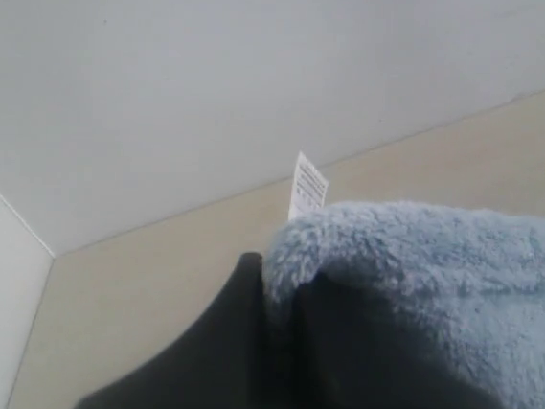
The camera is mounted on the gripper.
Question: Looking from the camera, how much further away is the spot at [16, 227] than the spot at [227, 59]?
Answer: 16.0 cm

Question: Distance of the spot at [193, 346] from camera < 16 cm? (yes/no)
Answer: yes

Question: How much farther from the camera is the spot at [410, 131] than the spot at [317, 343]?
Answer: 66.5 cm

